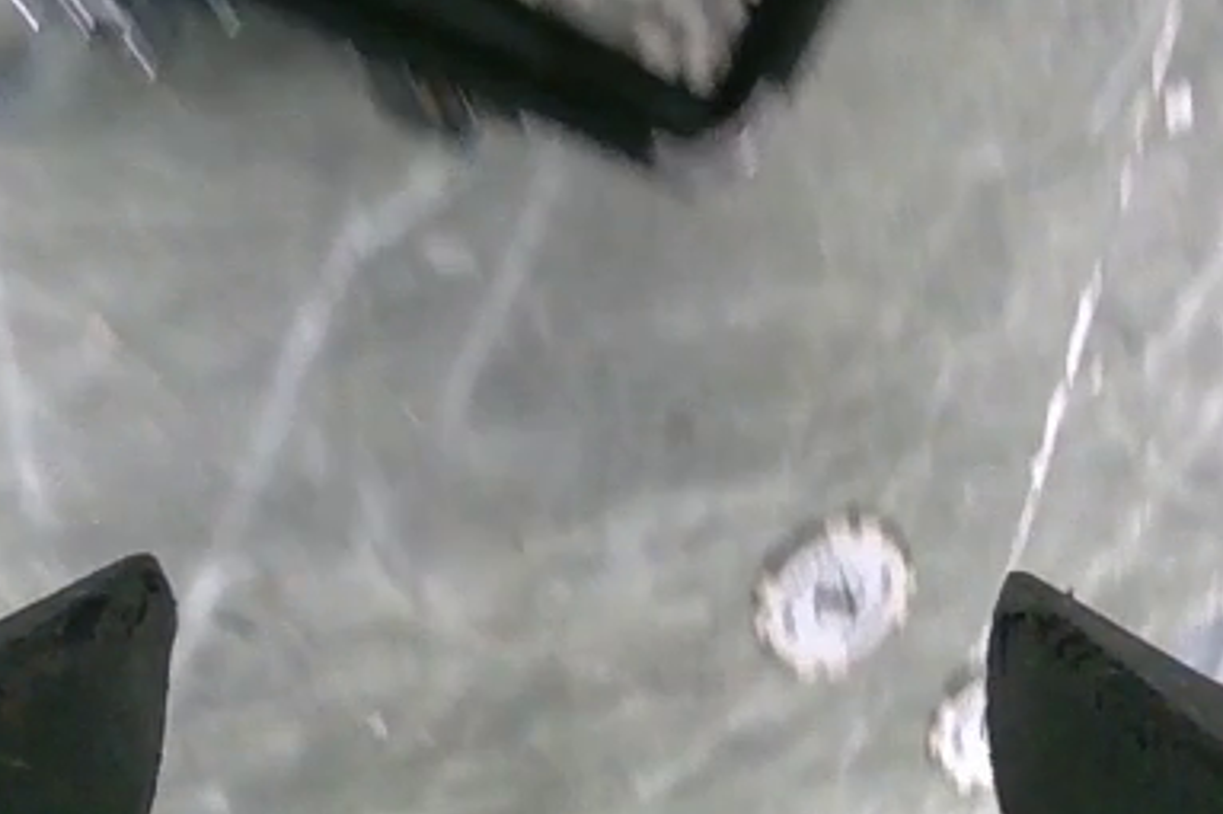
<question>How wide is the white poker chip at pixel <831, 598>, for grasping purposes? Answer in mm. Roughly is fine.</question>
<answer>approximately 39 mm</answer>
